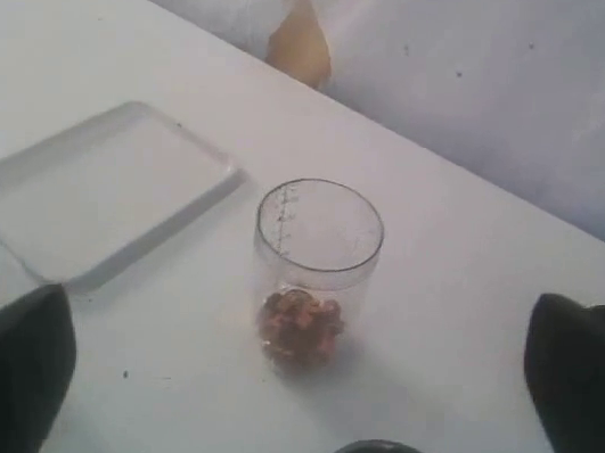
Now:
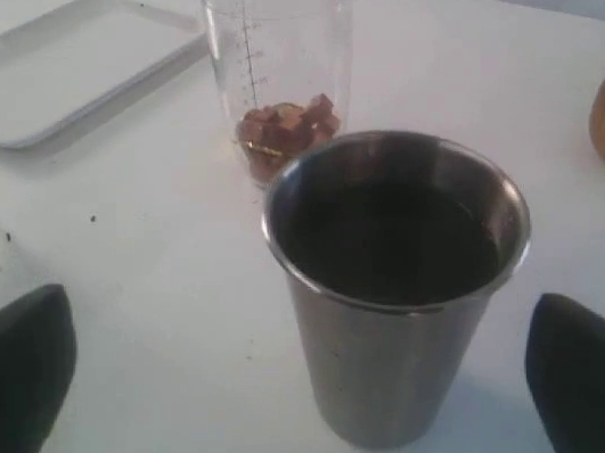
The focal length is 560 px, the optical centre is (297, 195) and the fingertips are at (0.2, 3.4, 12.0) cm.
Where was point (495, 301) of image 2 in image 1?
out of view
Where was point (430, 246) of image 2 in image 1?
out of view
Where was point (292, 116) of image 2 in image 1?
[306, 312]
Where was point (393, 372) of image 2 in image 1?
out of view
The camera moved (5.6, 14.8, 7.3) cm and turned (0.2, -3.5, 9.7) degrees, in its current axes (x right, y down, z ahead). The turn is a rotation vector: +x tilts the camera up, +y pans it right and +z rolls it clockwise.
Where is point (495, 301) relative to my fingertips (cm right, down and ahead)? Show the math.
Match in image 1: out of view, so can't triangulate
Depth by eye ≈ 31.1 cm
Right of the camera = (x − centre x) × depth / focal length = (495 − 297) × 31.1 / 560 = 11.0 cm
Down from the camera = (y − centre y) × depth / focal length = (301 − 195) × 31.1 / 560 = 5.9 cm
From the fingertips = (right, down, depth) − fingertips = (11.0, 5.9, 31.1) − (0.2, 3.4, 12.0) = (10.8, 2.5, 19.1) cm
If I closed now, would that point be between the fingertips? no
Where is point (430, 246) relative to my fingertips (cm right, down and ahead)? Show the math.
Match in image 1: out of view, so can't triangulate
Depth by eye ≈ 22.8 cm
Right of the camera = (x − centre x) × depth / focal length = (430 − 297) × 22.8 / 560 = 5.4 cm
Down from the camera = (y − centre y) × depth / focal length = (246 − 195) × 22.8 / 560 = 2.1 cm
From the fingertips = (right, down, depth) − fingertips = (5.4, 2.1, 22.8) − (0.2, 3.4, 12.0) = (5.2, -1.3, 10.8) cm
If I closed now, would that point be between the fingertips? no
